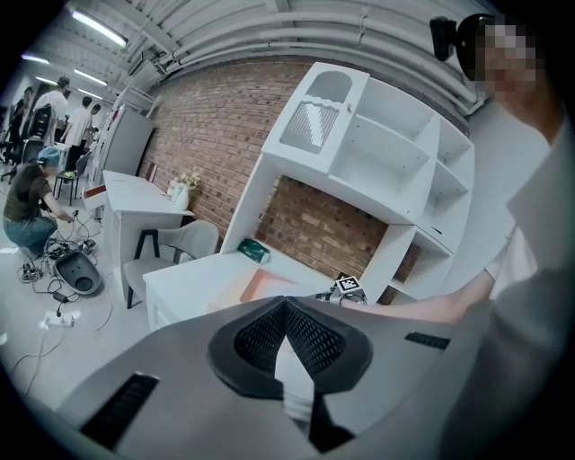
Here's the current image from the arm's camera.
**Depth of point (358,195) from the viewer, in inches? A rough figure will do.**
around 20 inches

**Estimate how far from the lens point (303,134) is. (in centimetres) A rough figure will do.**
around 49 centimetres

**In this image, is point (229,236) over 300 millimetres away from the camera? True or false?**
true

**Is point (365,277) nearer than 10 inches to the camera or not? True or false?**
false

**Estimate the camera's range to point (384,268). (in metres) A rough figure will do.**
around 0.51 metres

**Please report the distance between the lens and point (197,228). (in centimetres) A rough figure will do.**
around 86 centimetres

